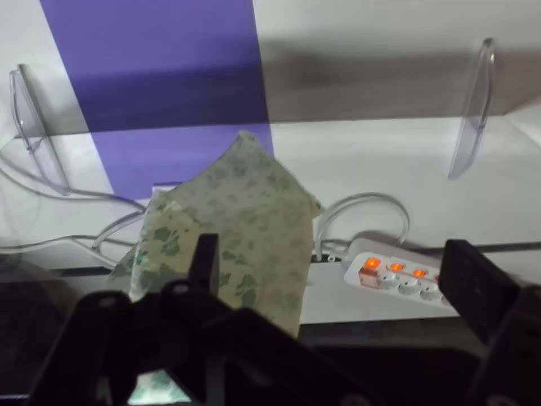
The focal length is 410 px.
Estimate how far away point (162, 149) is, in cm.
61.9
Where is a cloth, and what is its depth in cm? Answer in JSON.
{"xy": [253, 219], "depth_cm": 38.1}
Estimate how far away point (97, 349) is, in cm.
9.0
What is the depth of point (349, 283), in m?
0.71
